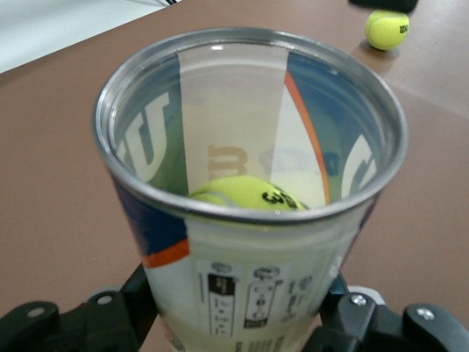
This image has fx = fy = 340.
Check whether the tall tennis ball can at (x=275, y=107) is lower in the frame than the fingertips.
No.

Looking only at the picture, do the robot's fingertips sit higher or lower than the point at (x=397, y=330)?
Higher.

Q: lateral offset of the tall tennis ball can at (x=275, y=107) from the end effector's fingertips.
16 mm to the right.

